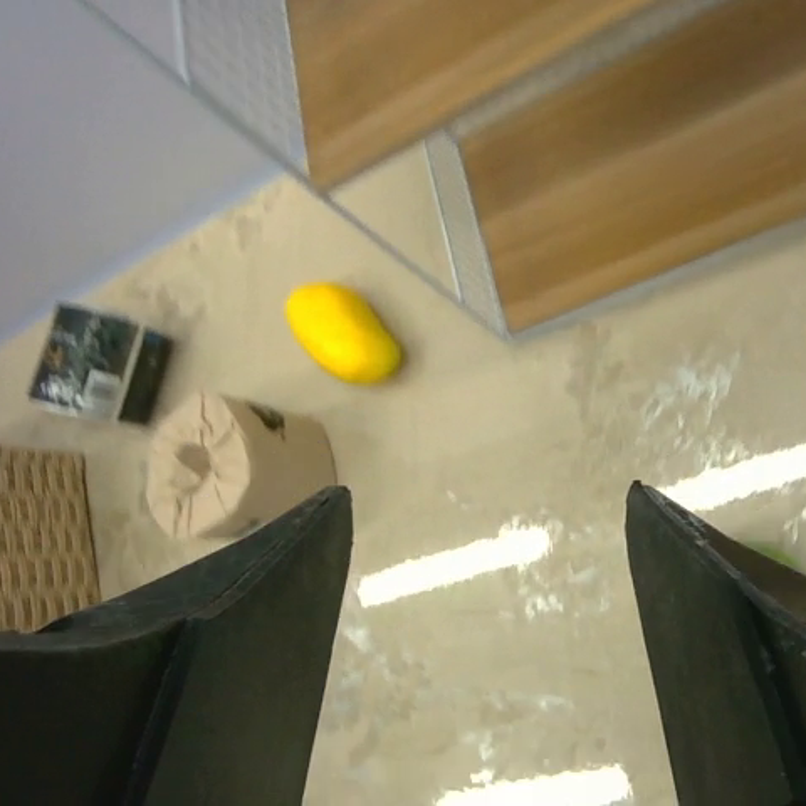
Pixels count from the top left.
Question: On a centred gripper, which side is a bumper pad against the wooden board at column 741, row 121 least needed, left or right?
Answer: Left

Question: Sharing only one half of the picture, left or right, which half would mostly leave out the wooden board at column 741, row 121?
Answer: Left

